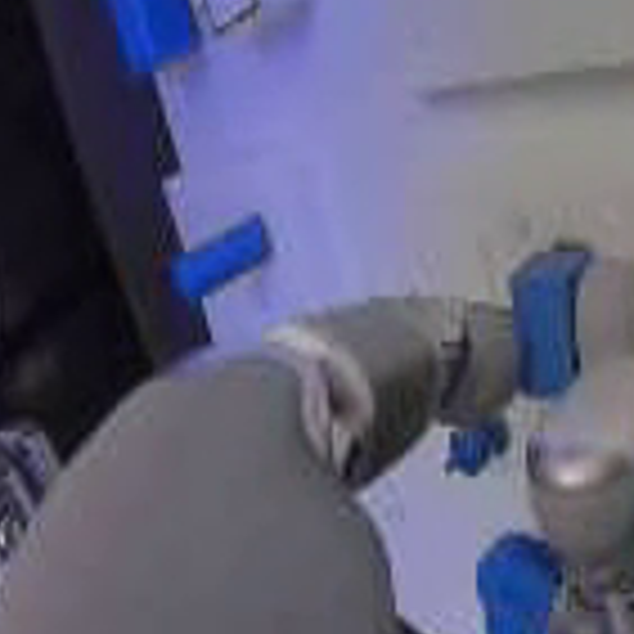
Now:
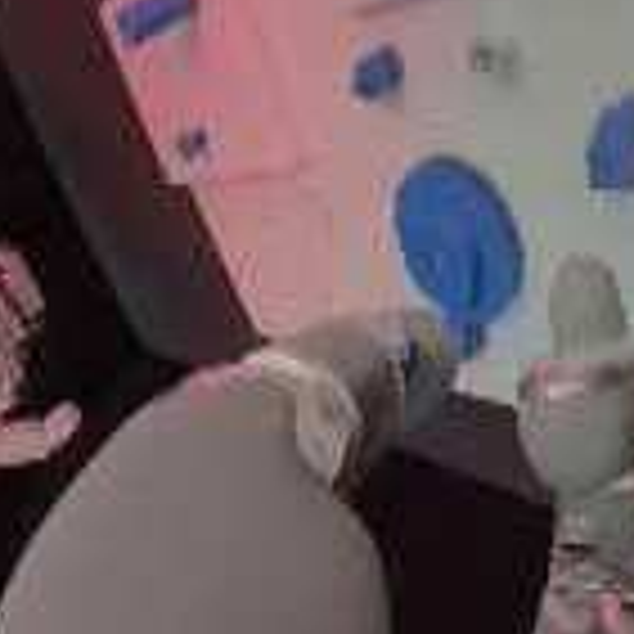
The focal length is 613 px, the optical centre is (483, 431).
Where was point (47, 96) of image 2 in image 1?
[112, 217]
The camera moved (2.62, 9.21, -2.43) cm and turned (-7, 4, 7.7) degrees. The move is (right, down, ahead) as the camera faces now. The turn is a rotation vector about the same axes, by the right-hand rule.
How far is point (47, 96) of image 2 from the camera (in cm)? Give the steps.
Same point in image 1: (112, 217)
Lens distortion: too large to triangulate
Depth by eye ≈ 46.0 cm
